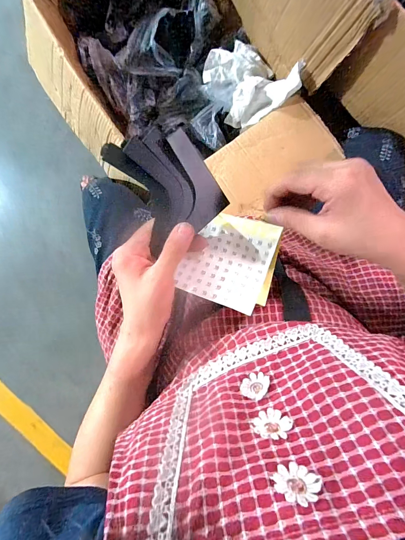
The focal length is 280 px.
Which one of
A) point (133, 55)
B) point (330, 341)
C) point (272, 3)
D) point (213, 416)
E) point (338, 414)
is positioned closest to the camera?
point (338, 414)

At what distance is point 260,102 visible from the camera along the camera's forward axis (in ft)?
1.972

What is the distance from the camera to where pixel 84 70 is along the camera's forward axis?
681 mm

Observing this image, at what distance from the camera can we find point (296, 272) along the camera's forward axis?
1.335 ft

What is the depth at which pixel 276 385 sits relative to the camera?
0.236 meters

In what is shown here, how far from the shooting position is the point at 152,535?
161mm

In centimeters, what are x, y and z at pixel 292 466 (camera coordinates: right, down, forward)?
(5.8, 12.6, 18.1)

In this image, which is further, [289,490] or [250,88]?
[250,88]

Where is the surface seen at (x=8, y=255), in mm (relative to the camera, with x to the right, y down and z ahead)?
(-734, -53, 1065)

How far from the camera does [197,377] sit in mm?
268

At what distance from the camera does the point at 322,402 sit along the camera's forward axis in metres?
0.210

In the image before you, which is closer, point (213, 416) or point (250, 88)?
point (213, 416)

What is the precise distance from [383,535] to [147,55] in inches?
33.55

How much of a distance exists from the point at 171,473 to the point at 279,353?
12.9 centimetres

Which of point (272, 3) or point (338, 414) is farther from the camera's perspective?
point (272, 3)

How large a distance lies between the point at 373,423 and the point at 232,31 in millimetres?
812

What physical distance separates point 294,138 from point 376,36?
180 millimetres

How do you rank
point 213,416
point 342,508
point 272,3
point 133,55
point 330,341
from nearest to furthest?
point 342,508 → point 213,416 → point 330,341 → point 272,3 → point 133,55

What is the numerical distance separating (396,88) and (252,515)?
629 millimetres

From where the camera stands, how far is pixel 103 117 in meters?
0.579

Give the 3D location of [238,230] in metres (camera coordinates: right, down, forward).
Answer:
(0.045, -0.049, 0.351)

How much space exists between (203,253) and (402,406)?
0.758ft

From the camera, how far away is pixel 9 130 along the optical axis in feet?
3.341
